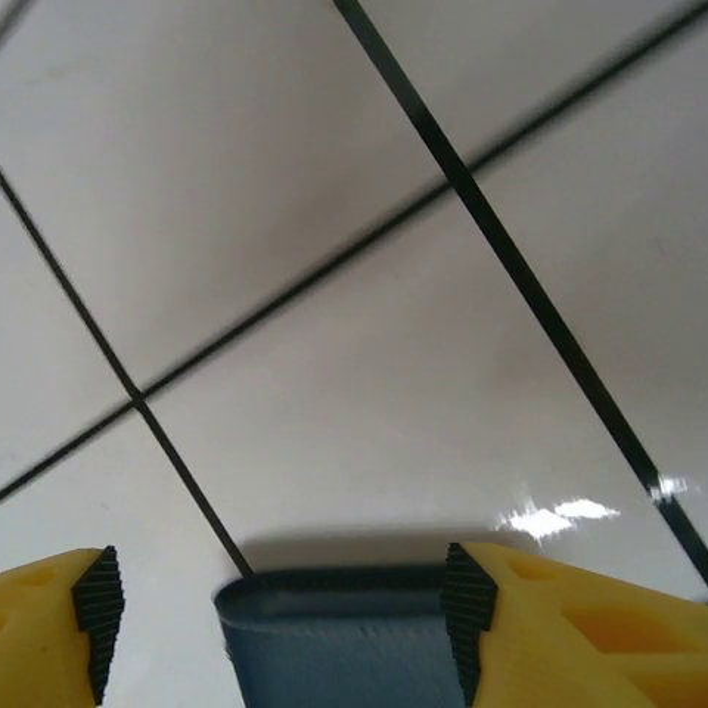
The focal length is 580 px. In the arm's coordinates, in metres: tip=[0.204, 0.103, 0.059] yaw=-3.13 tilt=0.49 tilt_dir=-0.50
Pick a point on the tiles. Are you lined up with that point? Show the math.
Tiles: at (388, 325)
Going straight down, the gripper lands at: (369, 459)
Gap right in the image ~ 0.003 m
Gap up in the image ~ 0.033 m
Image right, in the arm's axes = (cos(yaw), sin(yaw)) = (cos(-3.13), sin(-3.13)) = (-1.000, -0.012)
Image up, in the arm's axes = (-sin(yaw), cos(yaw)) = (0.012, -1.000)
Move = gap right * image right + gap up * image up = 0.003 * (-1.000, -0.012) + 0.033 * (0.012, -1.000) = (-0.003, -0.033) m
New position = tip + move = (0.204, 0.103) + (-0.003, -0.033) = (0.201, 0.070) m
Distance to move = sqrt((-0.003)**2 + (-0.033)**2) = 0.033 m
Lined up (within 0.02 m)? 0.033 >= 0.02, so no
